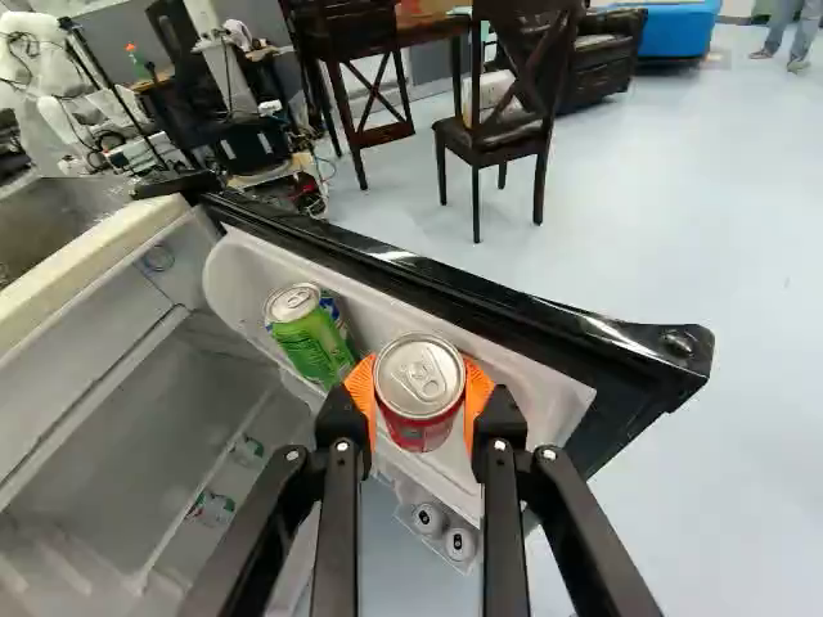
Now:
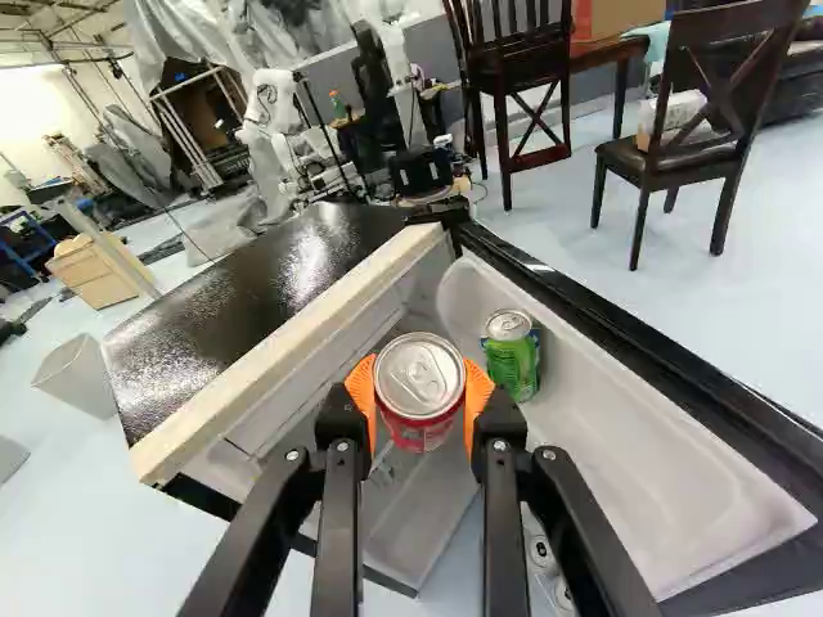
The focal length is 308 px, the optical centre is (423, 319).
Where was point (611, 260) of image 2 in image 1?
[461, 234]
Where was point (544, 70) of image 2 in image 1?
[373, 38]
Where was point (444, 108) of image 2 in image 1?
[283, 77]
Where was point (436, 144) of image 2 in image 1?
[262, 111]
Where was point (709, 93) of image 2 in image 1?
[515, 72]
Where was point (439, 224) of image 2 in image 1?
[178, 196]
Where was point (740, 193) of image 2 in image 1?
[549, 168]
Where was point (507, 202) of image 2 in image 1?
[362, 181]
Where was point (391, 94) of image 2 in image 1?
[198, 49]
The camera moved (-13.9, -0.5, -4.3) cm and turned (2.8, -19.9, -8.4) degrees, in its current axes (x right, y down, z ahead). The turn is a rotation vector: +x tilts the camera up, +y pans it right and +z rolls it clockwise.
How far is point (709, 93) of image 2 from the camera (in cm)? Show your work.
In image 1: (515, 72)
Lens distortion: too large to triangulate
Depth ≈ 99.3 cm
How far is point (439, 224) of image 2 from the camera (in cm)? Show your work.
In image 1: (178, 196)
Lens distortion: small
With the camera's turn undone = (178, 196) rotated by (-2.8, 19.9, 8.4) degrees = (336, 211)
Disparity in x = 336 - 439 = -103 px
Pixels from centre = 336 - 423 = -87 px
Depth = (focal length × move right - pixels from centre × move ahead) / disparity = (308 × (-13.9) - (-87) × (-4.3)) / (-103) = (-4281.2 - 374.1) / (-103) = -4655.3 / (-103) = 45.2 cm
